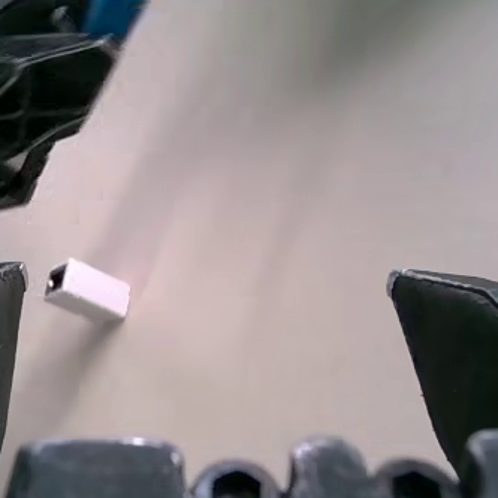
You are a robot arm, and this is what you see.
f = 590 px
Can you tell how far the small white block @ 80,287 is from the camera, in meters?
0.264 meters, roughly.
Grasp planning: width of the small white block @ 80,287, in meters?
Just about 0.022 meters.
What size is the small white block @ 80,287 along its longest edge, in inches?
close to 1.5 inches
